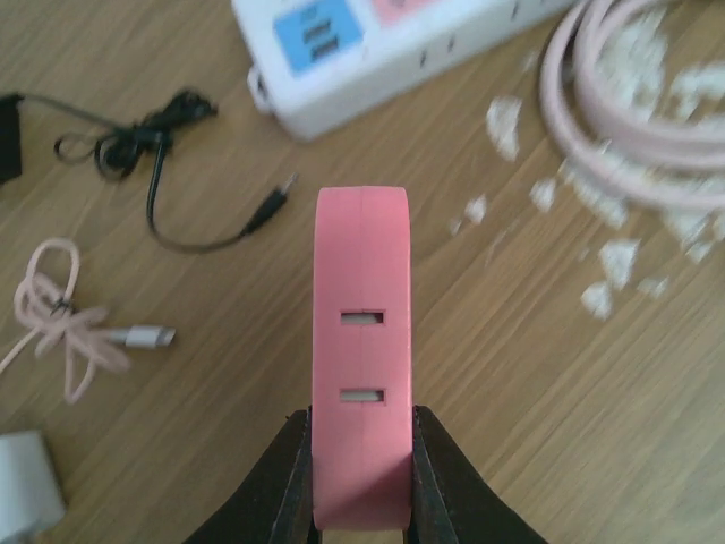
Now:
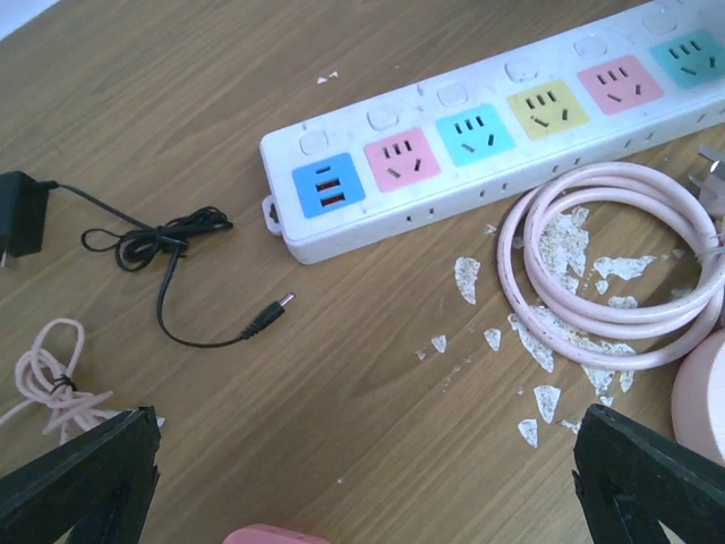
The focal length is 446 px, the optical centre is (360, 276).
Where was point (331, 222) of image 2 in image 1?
[326, 79]
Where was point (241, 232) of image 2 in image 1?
[228, 118]
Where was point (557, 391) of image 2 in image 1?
[629, 251]
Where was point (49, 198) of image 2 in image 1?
[20, 117]
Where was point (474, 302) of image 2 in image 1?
[513, 157]
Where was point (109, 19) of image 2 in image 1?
out of view
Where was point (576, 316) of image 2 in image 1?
[652, 149]
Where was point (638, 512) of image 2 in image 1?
on the gripper
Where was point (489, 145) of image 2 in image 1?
out of view
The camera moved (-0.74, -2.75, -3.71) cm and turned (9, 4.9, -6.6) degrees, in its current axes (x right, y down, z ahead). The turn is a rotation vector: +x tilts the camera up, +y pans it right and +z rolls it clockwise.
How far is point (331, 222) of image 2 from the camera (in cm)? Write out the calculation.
Same point in image 1: (326, 79)
Lens distortion: small
Corrected for the turn = (326, 79) rotated by (-9, -4.9, 6.6) degrees = (308, 152)
Parallax in y = 152 - 222 = -70 px
Pixels from centre = 152 - 276 = -124 px
Depth = (focal length · move down - pixels from centre · move ahead) / parallax = (446 · (-2.75) - (-124) · (-3.71)) / (-70) = (-1226.5 - 460.04) / (-70) = -1686.54 / (-70) = 24.1 cm
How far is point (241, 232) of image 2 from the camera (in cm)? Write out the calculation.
Same point in image 1: (228, 118)
Lens distortion: small
Corrected for the turn = (228, 118) rotated by (-9, -4.9, 6.6) degrees = (207, 174)
Parallax in y = 174 - 232 = -58 px
Pixels from centre = 174 - 276 = -102 px
Depth = (focal length · move down - pixels from centre · move ahead) / parallax = (446 · (-2.75) - (-102) · (-3.71)) / (-58) = (-1226.5 - 378.42) / (-58) = -1604.92 / (-58) = 27.7 cm
